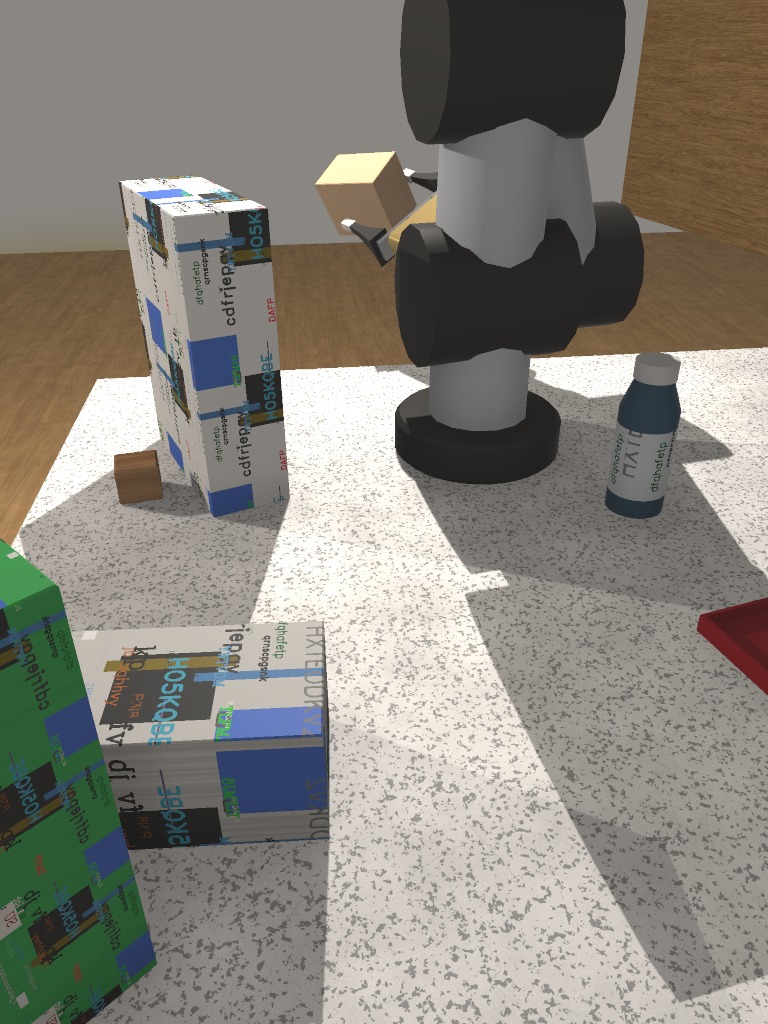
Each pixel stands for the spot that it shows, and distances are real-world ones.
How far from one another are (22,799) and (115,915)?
0.250 feet

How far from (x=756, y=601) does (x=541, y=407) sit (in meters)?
0.26

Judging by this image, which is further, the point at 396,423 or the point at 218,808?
the point at 396,423

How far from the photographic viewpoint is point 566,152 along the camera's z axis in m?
0.57

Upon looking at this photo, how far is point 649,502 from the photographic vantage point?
59.3 cm

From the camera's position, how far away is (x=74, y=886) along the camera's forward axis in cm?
26.7

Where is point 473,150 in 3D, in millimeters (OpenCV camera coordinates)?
(60, -241, 541)

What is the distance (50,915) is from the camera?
26.4cm

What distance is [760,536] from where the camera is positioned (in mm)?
578

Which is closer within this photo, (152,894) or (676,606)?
(152,894)

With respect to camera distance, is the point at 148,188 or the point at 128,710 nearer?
the point at 128,710

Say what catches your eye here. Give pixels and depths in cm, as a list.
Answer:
- box (212, 731): 33.2 cm
- bottle (645, 438): 56.7 cm

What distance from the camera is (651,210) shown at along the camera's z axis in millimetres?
5117

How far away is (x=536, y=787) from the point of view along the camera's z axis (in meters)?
0.39

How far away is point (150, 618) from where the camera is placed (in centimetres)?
50.2

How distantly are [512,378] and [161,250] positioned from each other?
27.5cm

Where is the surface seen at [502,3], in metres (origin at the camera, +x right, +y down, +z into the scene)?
(0.071, -0.303, 0.482)

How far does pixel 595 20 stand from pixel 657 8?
5.22m
